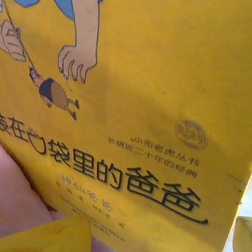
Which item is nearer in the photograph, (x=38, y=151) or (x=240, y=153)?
(x=240, y=153)

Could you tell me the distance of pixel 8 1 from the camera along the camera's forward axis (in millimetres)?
98

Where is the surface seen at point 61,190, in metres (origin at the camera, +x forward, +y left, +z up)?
(0.161, 0.035, -0.035)

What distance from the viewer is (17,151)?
168 millimetres

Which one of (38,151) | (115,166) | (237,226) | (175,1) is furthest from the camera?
(38,151)

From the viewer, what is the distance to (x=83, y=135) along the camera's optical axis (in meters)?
0.117

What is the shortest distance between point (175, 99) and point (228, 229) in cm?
4.9

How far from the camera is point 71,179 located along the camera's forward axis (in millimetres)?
147

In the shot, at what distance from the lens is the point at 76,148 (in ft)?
0.415

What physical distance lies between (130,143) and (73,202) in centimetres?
7.6

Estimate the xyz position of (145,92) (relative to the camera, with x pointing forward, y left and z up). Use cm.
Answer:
(8.3, -0.6, 1.0)

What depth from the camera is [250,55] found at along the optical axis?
2.26 inches

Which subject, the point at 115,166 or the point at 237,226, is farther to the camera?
the point at 115,166

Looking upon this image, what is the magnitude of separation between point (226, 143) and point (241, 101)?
0.54 inches

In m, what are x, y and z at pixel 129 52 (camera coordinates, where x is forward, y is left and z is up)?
(0.078, -0.001, 0.020)

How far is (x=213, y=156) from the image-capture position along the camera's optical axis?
0.079 m

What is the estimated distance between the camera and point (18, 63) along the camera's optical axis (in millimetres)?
117

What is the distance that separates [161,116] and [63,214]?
12.7cm

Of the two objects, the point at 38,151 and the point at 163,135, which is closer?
the point at 163,135

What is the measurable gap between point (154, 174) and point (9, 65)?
7.4 cm

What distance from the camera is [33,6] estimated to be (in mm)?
93

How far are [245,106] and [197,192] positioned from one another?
3.8cm

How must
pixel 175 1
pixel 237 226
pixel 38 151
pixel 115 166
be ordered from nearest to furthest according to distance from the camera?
pixel 175 1 → pixel 237 226 → pixel 115 166 → pixel 38 151
